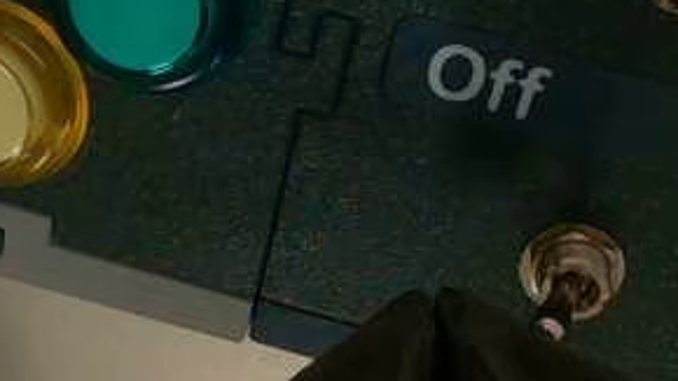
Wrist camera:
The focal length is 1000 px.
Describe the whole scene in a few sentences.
A dark, speckled panel made of interlocking pieces fills most of the view, tilted over a pale surface at the lower left. A green and a yellow round button are partly visible at the upper left, and a metal toggle switch sits at the lower right below the white word "Off". Dark gripper tips reach in from the bottom edge.
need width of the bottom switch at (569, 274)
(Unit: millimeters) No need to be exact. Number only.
17
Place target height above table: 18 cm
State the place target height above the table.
18 cm
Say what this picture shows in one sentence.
A close-up of a dark panel with a metal toggle switch, the word "Off" printed above it, and parts of a green and a yellow round button, with dark gripper tips at the bottom edge.
